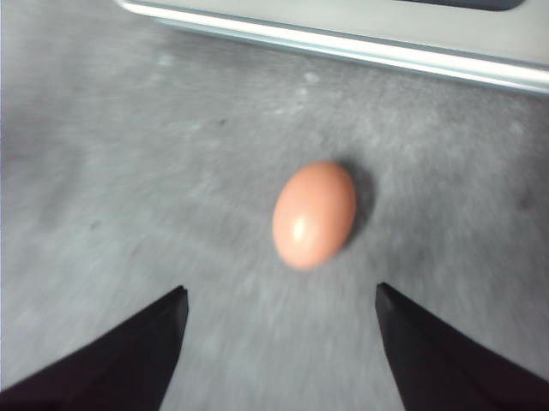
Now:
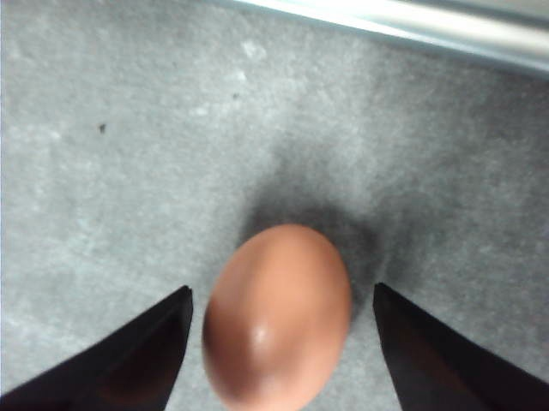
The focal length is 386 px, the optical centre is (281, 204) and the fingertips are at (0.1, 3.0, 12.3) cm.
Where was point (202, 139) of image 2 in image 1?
[278, 127]
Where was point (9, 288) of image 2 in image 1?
[161, 212]
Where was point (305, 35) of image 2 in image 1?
[342, 68]
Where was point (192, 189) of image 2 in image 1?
[271, 155]
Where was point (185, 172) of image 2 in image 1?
[267, 145]
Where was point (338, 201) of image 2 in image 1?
[355, 158]
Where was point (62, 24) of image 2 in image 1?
[203, 66]
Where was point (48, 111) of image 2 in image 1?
[192, 114]
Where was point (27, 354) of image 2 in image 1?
[167, 250]
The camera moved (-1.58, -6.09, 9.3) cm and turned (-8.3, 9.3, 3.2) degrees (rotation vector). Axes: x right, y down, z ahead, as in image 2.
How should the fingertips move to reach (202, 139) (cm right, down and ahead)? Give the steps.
Match in image 1: (278, 127)
Lens distortion: small
With the camera's turn undone = (278, 127) rotated by (8.3, -9.3, -3.2) degrees = (207, 67)
Disparity in y = 67 - 139 = -72 px
Pixels from centre = 67 - 204 = -137 px
Depth = (focal length * move down - pixels from centre * move ahead) / disparity = (386 * (-6.09) - (-137) * 9.3) / (-72) = (-2350.74 - (-1274.1)) / (-72) = -1076.64 / (-72) = 15.0 cm
Right of the camera = (x - centre x) * depth / focal length = (202 - 281) * 15.0 / 386 = -3.1 cm
Down from the camera = (y - centre y) * depth / focal length = (139 - 204) * 15.0 / 386 = -2.5 cm
Offset = (right, down, depth) - fingertips = (-3.1, -2.5, 15.0) - (0.1, 3.0, 12.3) = (-3.2, -5.5, 2.7) cm
If I closed now, would that point be between the fingertips? no
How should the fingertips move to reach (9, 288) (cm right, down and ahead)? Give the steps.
Match in image 1: (161, 212)
Lens distortion: small
With the camera's turn undone = (161, 212) rotated by (8.3, -9.3, -3.2) degrees = (86, 163)
Disparity in y = 163 - 288 = -125 px
Pixels from centre = 163 - 204 = -41 px
Depth = (focal length * move down - pixels from centre * move ahead) / disparity = (386 * (-6.09) - (-41) * 9.3) / (-125) = (-2350.74 - (-381.3)) / (-125) = -1969.44 / (-125) = 15.8 cm
Right of the camera = (x - centre x) * depth / focal length = (9 - 281) * 15.8 / 386 = -11.1 cm
Down from the camera = (y - centre y) * depth / focal length = (288 - 204) * 15.8 / 386 = 3.4 cm
Offset = (right, down, depth) - fingertips = (-11.1, 3.4, 15.8) - (0.1, 3.0, 12.3) = (-11.2, 0.4, 3.5) cm
If I closed now, would that point be between the fingertips? no
